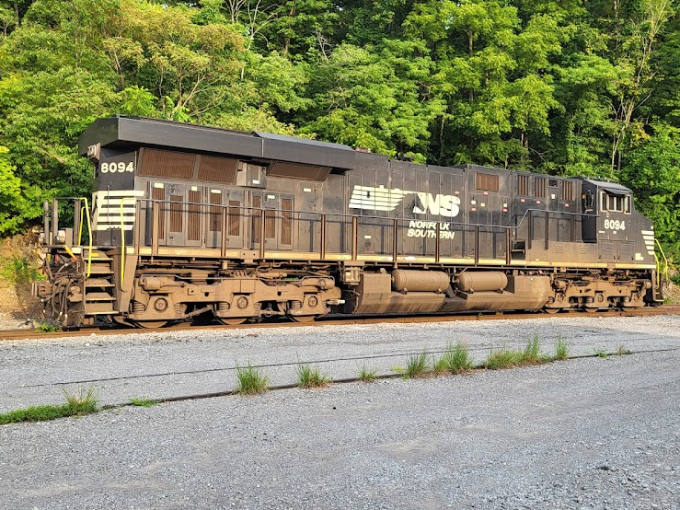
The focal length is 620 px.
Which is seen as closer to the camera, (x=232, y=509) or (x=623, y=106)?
(x=232, y=509)

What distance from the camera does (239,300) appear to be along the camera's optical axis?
1164 cm

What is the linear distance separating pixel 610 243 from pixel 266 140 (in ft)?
32.5

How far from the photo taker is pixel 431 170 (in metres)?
14.4

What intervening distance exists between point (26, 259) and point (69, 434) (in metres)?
15.0

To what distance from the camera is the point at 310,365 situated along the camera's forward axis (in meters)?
7.35

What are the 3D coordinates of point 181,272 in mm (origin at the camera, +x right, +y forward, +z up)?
(-2797, 11159, -301)

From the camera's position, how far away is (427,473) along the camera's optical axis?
396 centimetres

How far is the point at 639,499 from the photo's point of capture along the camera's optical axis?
353 cm

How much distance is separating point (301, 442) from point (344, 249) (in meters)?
8.69

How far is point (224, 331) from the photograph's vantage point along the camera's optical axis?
10383mm

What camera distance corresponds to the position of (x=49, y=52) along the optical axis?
16776 millimetres

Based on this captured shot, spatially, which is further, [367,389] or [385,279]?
[385,279]

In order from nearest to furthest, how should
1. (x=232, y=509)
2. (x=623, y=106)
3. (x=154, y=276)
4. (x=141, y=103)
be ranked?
(x=232, y=509), (x=154, y=276), (x=141, y=103), (x=623, y=106)

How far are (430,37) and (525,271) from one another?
495 inches

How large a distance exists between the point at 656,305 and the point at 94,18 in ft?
57.9

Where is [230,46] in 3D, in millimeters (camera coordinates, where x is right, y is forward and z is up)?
(-3165, 18142, 6055)

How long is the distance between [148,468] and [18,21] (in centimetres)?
2501

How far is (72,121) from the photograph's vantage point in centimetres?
1627

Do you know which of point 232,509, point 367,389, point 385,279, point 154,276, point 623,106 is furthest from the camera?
point 623,106

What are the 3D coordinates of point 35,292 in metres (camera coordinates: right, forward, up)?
(-5.21, 10.90, -0.64)

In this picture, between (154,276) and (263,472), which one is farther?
(154,276)

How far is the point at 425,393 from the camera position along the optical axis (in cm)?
622
